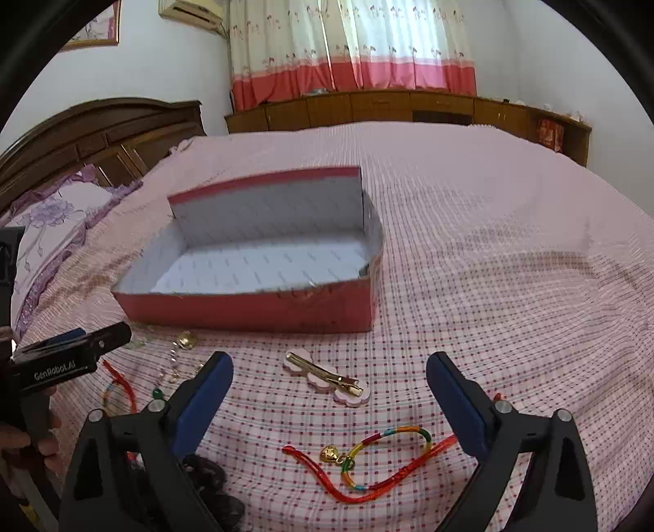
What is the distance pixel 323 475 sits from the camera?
0.108 meters

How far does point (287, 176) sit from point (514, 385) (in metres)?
0.307

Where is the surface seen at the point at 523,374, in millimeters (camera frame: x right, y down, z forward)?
(134, 63, 125)

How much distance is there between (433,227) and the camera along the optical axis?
28.3 centimetres

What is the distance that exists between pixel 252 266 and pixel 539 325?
0.297 meters

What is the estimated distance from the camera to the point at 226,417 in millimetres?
139

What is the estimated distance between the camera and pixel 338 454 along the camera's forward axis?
4.64 inches

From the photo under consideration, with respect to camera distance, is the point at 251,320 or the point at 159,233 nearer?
the point at 251,320

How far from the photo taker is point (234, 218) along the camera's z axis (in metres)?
0.320

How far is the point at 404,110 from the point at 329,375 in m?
2.212

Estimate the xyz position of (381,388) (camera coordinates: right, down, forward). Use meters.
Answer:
(0.034, 0.069, 0.149)

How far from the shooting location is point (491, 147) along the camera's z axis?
61.7 cm

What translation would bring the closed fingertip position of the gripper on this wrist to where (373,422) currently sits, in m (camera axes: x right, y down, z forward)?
(0.026, 0.047, 0.002)

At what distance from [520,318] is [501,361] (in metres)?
0.051

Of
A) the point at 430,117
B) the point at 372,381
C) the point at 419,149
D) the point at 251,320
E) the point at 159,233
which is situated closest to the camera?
the point at 372,381

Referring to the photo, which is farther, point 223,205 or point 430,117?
point 430,117

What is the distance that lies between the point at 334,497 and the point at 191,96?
229.3 centimetres

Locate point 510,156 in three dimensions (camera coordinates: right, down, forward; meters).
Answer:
(0.539, -0.370, 0.527)

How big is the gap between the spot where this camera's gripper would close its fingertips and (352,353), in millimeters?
49

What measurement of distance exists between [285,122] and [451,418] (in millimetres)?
2182

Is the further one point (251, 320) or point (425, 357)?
point (251, 320)

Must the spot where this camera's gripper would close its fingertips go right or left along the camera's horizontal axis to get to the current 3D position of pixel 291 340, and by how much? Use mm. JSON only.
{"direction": "left", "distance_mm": 29}

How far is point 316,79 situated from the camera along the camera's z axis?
1760mm

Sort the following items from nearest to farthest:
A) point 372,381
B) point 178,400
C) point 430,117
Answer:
point 178,400 → point 372,381 → point 430,117

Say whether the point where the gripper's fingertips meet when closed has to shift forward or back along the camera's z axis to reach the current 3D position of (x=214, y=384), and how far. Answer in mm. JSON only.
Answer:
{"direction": "back", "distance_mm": 43}

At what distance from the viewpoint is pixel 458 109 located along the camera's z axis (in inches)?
64.84

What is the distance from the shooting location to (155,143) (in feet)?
3.119
